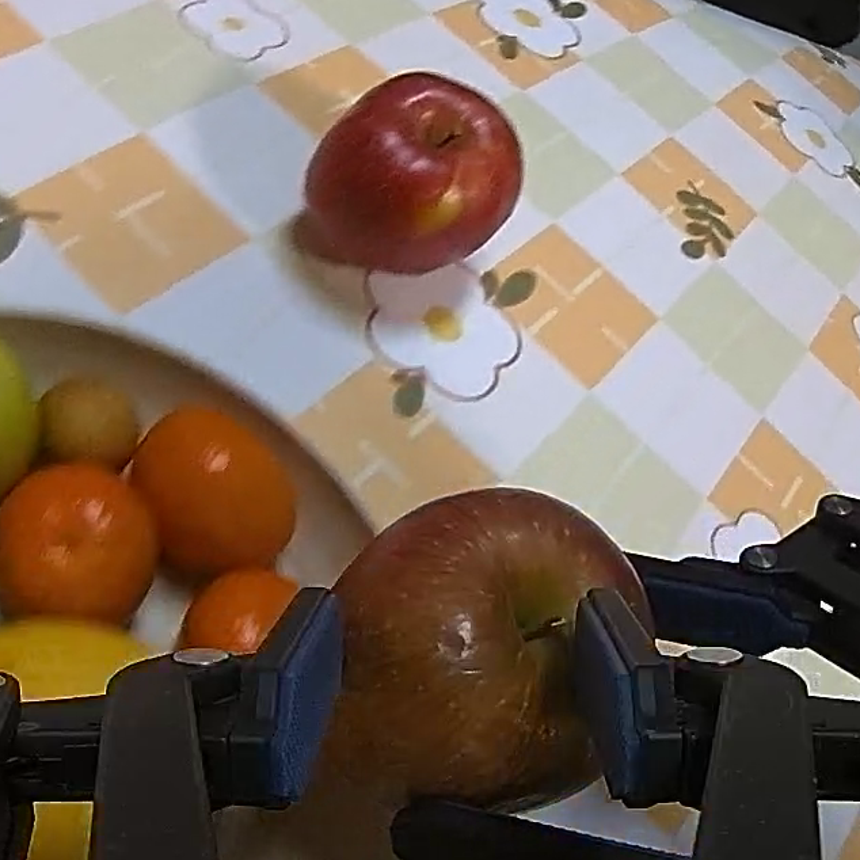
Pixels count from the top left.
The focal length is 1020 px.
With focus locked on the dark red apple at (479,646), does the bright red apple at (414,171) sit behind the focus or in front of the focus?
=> behind the focus
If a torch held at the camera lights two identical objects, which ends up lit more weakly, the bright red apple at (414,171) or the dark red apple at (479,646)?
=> the bright red apple
